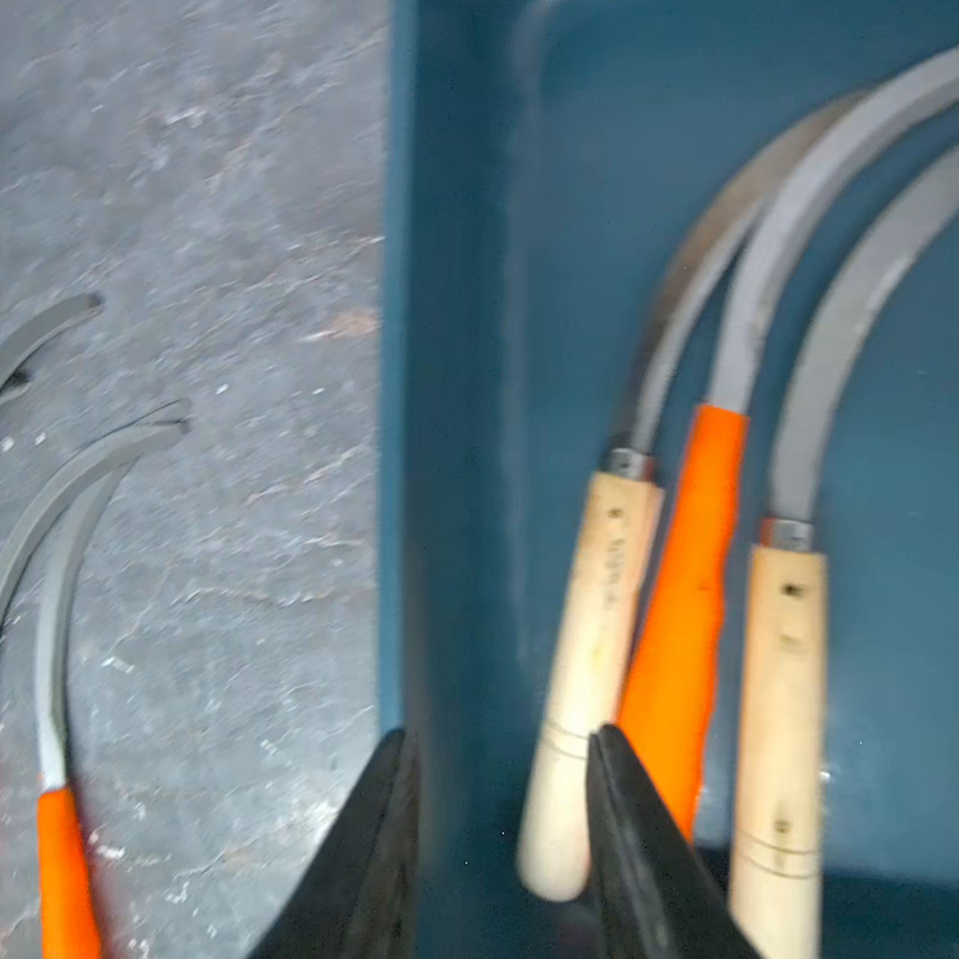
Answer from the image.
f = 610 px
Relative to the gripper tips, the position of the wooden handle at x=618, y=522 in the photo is higher.
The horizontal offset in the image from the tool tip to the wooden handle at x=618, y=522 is 1.4 inches right.
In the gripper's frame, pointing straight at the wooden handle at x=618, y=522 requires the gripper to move down.
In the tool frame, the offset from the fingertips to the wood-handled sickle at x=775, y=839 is 3.0 inches right, 3.4 inches down and 1.6 inches forward.
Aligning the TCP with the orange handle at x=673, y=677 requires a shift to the right.
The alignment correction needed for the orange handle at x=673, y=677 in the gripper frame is 2.0 inches right and 2.5 inches down.
